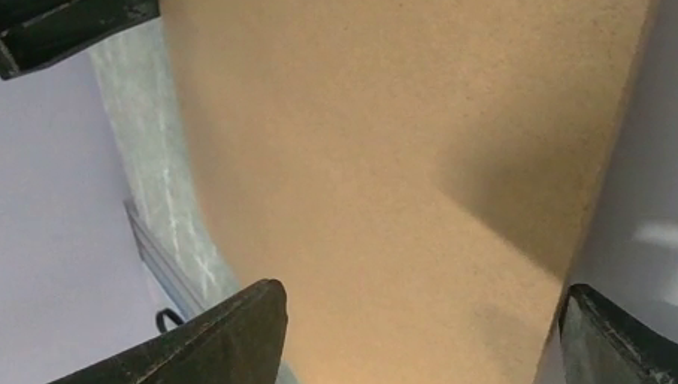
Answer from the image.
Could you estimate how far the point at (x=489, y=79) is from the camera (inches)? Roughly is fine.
6 in
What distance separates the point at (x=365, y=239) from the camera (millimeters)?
238 mm
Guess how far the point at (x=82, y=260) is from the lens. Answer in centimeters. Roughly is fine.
73 cm
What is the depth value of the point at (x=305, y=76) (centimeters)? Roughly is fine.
24 cm
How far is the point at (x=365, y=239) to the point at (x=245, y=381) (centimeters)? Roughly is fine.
12 cm
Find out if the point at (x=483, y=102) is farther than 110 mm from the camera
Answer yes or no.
yes
